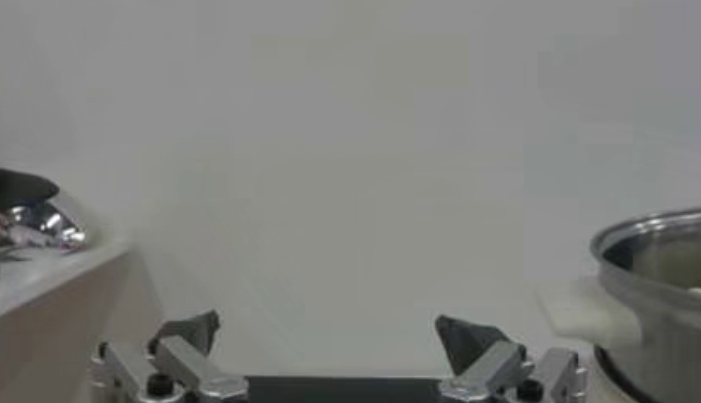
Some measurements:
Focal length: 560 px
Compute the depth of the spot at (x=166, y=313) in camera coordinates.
76.4 cm

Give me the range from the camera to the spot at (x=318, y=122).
71.3 cm

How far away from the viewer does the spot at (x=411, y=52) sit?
69.3 cm

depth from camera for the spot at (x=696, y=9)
65.7 cm

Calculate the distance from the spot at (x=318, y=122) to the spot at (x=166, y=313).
33.7 cm

